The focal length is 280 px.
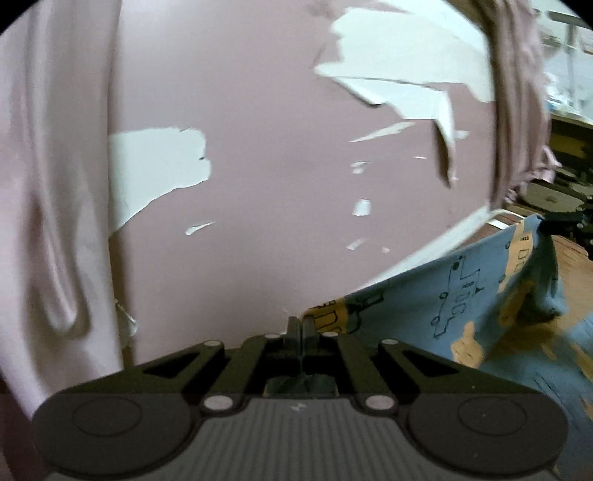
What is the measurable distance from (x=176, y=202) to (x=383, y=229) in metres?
0.299

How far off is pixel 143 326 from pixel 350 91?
1.182 feet

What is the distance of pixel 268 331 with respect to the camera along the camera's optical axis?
0.336 m

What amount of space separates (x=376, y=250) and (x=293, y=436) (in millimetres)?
385

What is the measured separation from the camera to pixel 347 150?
319mm

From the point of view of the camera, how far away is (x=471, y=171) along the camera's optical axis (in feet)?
1.775

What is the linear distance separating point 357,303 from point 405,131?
328 millimetres

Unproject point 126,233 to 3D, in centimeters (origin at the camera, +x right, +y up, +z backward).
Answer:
(-15.8, 1.8, -20.8)

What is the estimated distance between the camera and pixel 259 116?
24.4 cm

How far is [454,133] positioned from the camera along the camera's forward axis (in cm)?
45.2

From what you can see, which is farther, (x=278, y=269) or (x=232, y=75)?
(x=278, y=269)

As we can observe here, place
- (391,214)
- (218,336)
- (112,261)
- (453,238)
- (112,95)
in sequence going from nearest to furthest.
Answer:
(112,95), (112,261), (218,336), (391,214), (453,238)

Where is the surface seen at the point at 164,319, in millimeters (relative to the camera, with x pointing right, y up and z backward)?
(-144, -69, -253)

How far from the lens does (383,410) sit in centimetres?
5.2

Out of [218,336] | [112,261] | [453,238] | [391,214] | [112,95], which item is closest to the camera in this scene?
[112,95]

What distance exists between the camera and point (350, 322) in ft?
0.532

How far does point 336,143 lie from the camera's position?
1.005 feet

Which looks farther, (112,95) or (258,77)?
(258,77)

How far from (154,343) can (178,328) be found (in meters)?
0.035

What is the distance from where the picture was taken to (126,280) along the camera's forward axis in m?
0.219

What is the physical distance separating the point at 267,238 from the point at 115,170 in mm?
174

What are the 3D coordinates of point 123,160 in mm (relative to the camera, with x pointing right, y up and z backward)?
(-153, 80, -187)

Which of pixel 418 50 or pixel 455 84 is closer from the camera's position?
pixel 418 50
